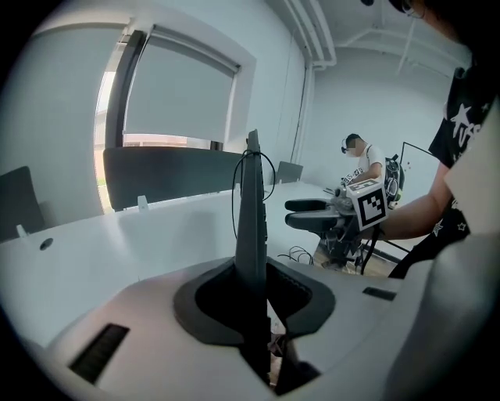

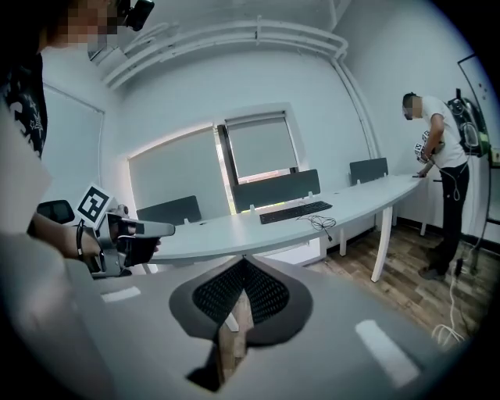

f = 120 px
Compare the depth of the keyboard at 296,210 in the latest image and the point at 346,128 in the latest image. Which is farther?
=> the point at 346,128 in the latest image
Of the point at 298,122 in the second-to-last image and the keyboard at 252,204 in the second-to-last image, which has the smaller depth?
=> the keyboard at 252,204 in the second-to-last image
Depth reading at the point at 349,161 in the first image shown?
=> ~134.0 cm
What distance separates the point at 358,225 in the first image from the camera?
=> ~16.3 cm
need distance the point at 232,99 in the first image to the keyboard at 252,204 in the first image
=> ~102.8 cm
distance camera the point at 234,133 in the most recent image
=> ~118.3 cm
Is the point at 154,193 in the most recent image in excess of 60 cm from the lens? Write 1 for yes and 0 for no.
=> 1
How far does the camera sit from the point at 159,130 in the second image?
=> ~95.7 cm
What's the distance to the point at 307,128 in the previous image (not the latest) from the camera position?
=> ~145.2 cm
